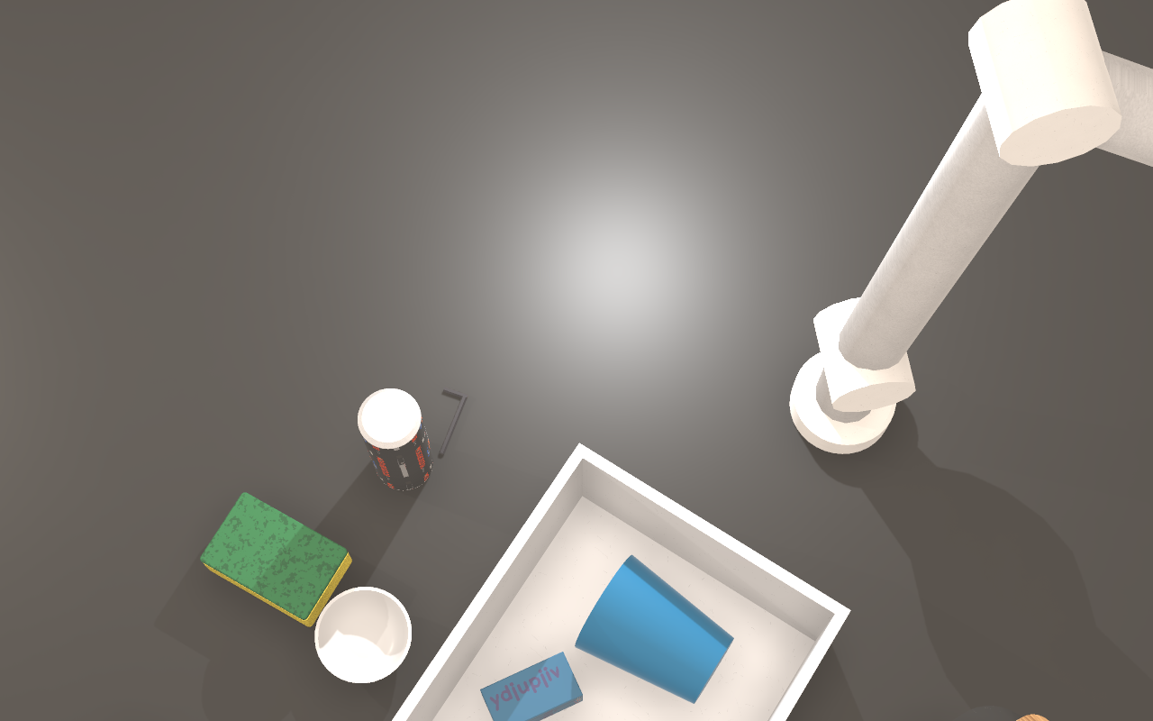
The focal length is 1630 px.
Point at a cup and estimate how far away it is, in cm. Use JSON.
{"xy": [654, 633], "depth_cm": 133.8}
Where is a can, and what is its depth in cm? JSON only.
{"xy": [395, 438], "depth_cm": 134.8}
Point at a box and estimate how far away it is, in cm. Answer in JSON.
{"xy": [533, 691], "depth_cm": 137.2}
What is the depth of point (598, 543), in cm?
145.1
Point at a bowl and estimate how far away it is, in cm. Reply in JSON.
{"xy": [363, 634], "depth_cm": 142.2}
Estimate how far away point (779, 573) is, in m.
1.322
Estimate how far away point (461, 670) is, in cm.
139.0
